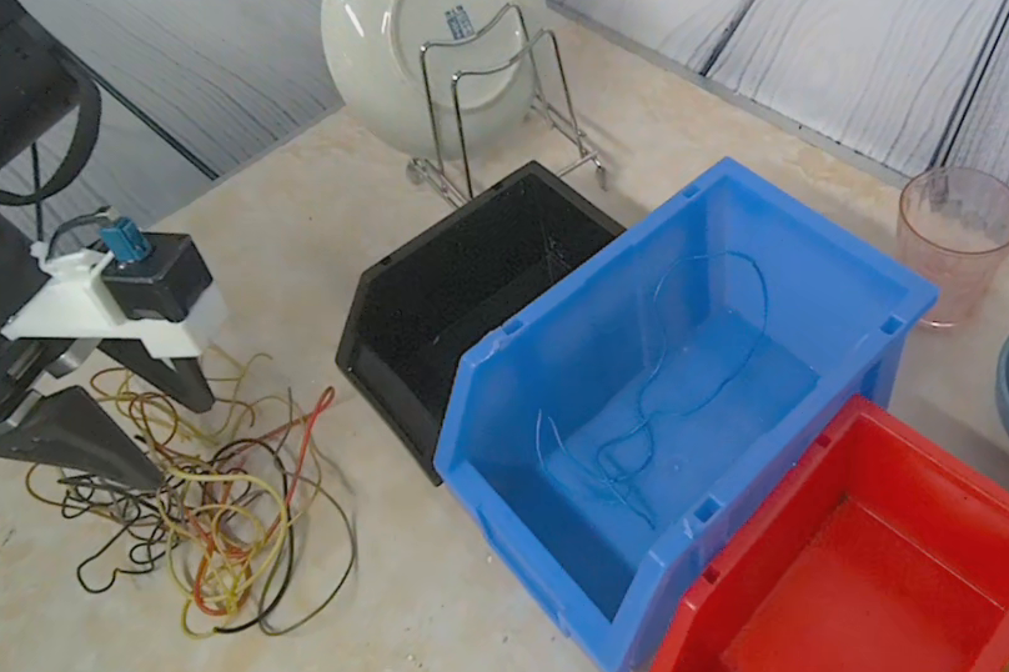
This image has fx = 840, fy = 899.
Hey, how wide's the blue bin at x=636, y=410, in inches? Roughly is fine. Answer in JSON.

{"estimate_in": 6}

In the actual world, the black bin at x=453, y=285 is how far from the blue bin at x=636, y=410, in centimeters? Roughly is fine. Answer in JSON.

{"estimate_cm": 15}

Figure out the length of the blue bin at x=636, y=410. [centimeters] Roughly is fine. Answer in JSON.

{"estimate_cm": 24}

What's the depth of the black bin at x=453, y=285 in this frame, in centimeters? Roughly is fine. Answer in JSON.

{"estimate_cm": 57}

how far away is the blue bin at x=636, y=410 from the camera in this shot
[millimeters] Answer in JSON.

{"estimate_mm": 526}

